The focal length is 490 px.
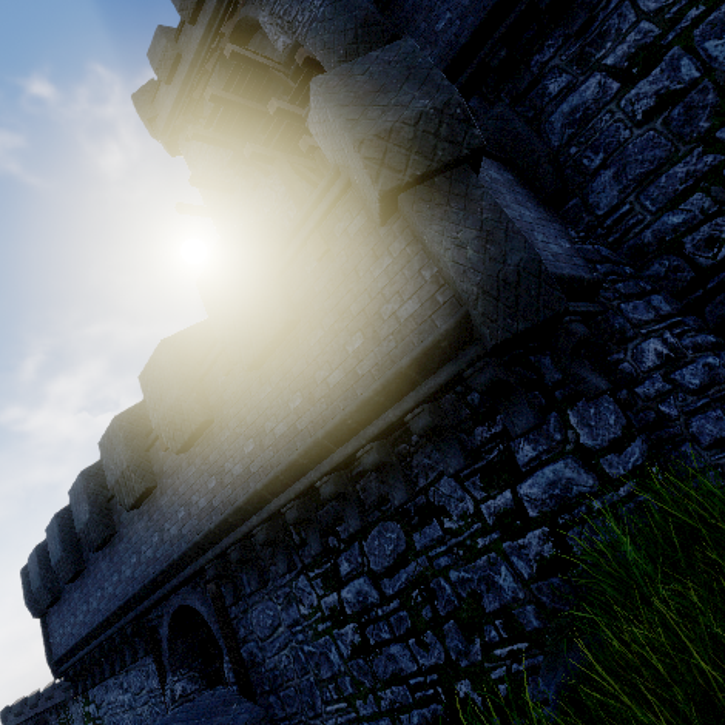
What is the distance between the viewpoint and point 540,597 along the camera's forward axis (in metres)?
5.55

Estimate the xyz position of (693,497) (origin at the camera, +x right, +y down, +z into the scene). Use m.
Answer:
(2.67, 1.08, 4.34)

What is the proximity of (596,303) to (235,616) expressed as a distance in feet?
27.6

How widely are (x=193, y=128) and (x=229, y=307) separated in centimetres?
947

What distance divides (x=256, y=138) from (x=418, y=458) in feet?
41.4

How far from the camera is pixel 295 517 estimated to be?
302 inches

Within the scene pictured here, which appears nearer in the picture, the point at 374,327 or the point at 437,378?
the point at 437,378

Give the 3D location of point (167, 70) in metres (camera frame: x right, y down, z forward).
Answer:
(-7.60, -11.39, 17.84)

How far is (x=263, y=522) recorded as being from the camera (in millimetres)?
8234

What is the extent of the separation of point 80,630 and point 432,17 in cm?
1815

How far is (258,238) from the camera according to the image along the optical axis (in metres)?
7.52

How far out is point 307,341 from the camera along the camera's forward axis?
23.0ft

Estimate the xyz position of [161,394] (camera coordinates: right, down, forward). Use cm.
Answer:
(-381, 58, 912)

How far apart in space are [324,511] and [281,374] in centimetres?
221

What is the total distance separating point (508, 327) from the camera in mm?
5043

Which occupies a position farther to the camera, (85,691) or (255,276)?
(85,691)

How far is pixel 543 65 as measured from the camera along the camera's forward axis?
25.2 ft

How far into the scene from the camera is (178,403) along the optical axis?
8776mm

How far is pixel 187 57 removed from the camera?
1732 centimetres

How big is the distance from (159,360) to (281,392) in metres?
3.09

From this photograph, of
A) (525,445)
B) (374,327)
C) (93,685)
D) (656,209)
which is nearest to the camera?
(525,445)

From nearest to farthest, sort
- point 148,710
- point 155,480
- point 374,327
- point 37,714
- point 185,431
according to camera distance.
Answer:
1. point 374,327
2. point 185,431
3. point 155,480
4. point 148,710
5. point 37,714
